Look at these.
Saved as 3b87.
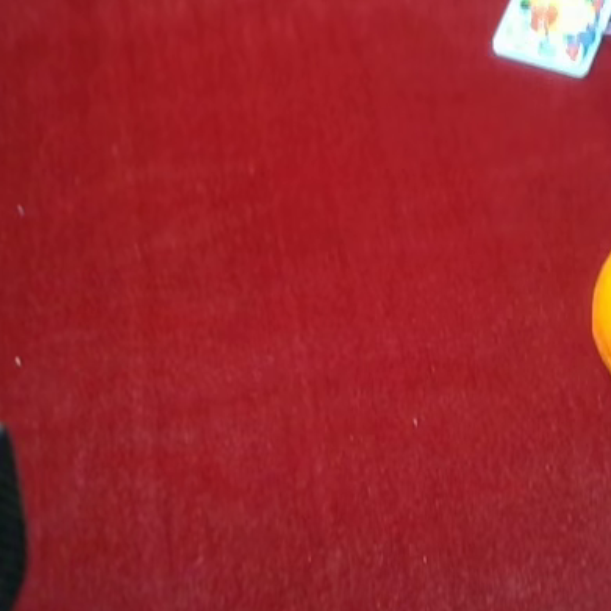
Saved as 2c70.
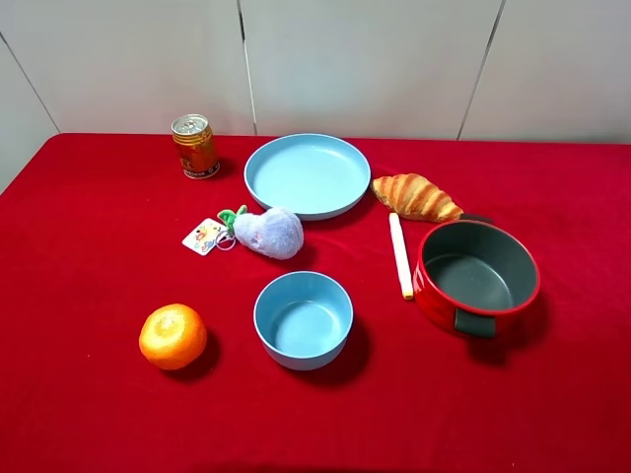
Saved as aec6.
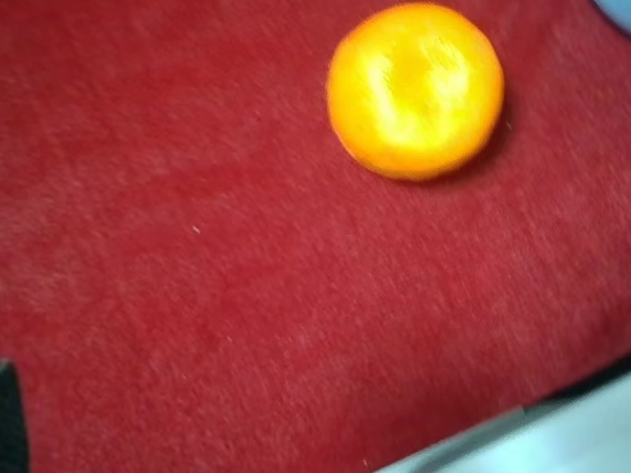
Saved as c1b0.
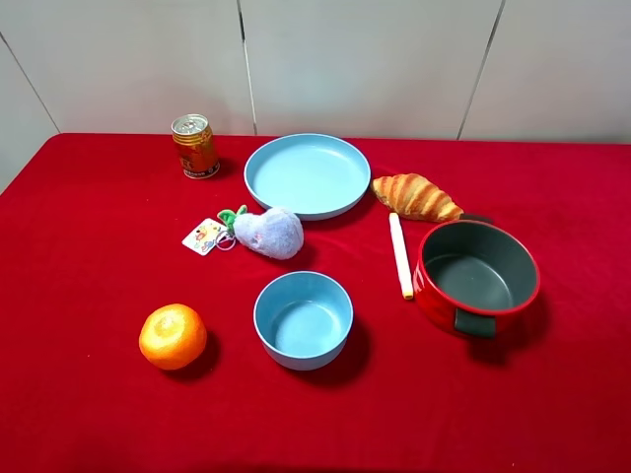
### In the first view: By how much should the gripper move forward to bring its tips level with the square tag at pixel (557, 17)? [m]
0.374

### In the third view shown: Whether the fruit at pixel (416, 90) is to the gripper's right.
Yes

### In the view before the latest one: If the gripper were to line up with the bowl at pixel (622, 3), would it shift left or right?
right

